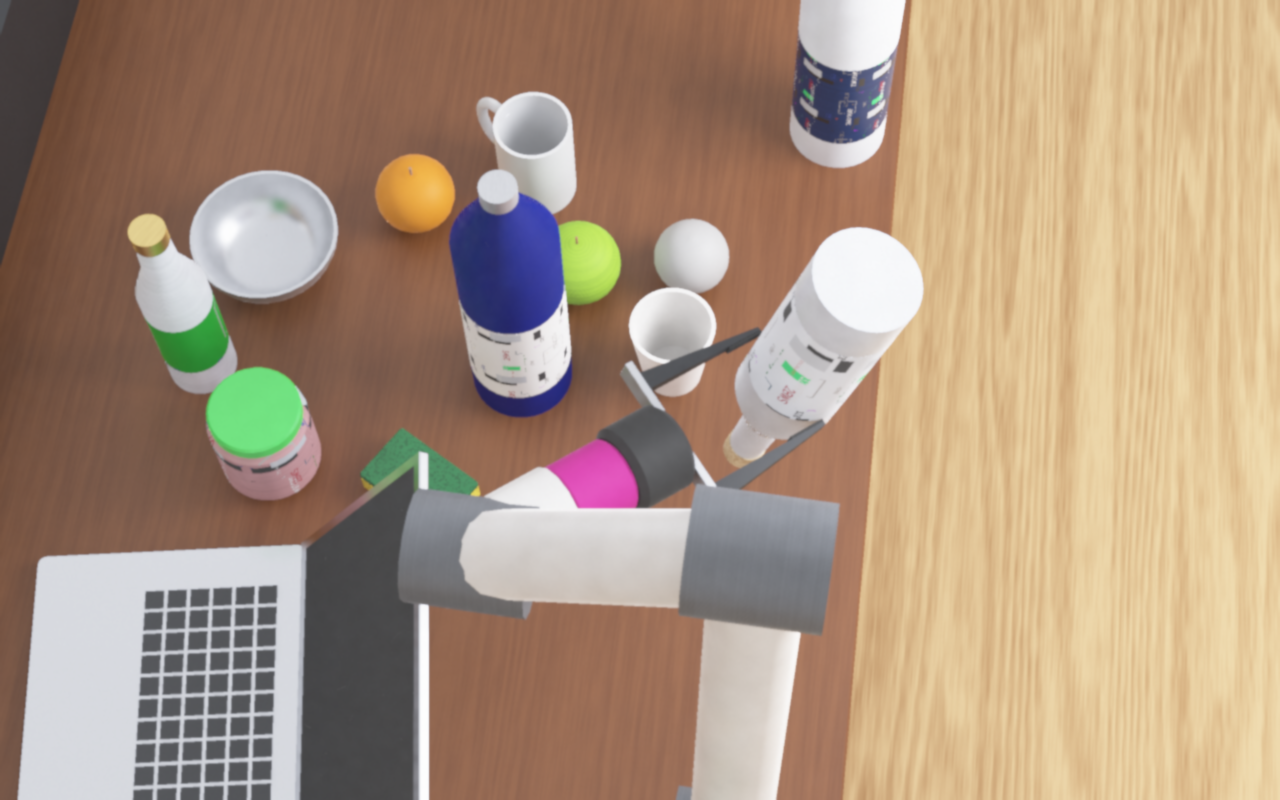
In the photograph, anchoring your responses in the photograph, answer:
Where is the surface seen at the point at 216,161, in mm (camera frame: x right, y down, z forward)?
(-396, -223, 2013)

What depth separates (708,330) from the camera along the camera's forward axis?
185.1 centimetres

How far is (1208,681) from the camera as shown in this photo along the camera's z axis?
2.536m

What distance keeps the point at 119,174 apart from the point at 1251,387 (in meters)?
1.449

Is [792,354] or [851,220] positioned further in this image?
[851,220]

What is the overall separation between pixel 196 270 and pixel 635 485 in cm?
51.8

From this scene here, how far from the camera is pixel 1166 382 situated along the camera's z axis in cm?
271.1

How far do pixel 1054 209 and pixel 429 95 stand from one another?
1081 mm

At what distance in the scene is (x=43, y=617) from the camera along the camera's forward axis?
1801mm

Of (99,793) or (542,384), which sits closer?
(99,793)

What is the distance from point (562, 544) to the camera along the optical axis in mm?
1322

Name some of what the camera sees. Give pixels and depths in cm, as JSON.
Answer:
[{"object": "cup", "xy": [671, 333], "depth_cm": 190.0}, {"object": "mug", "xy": [531, 136], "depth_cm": 198.2}]

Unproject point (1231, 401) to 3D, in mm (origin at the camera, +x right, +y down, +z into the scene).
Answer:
(742, 2, 2698)

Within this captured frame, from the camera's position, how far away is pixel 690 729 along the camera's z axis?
176.3 centimetres

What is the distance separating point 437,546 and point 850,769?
3.965 feet

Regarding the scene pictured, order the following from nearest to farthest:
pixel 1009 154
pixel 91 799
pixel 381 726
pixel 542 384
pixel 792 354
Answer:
pixel 792 354 → pixel 381 726 → pixel 91 799 → pixel 542 384 → pixel 1009 154

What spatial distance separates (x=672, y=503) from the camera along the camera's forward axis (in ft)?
6.077

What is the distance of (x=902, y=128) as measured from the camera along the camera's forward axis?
2.885 metres
